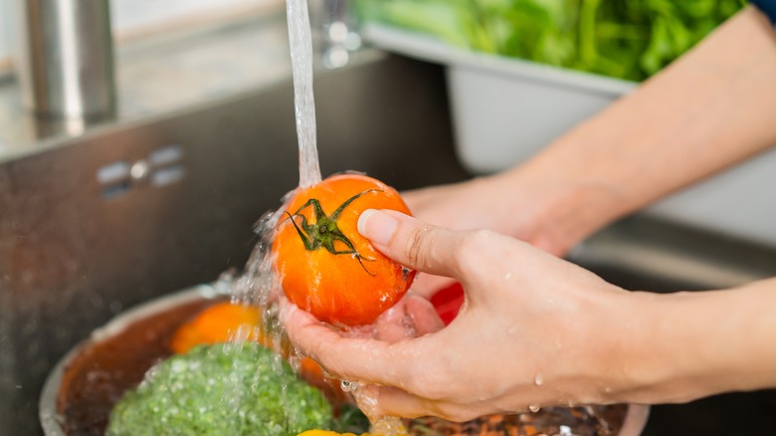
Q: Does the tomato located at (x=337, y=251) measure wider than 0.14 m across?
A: no
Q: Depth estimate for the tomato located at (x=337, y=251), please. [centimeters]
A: 67.1 cm
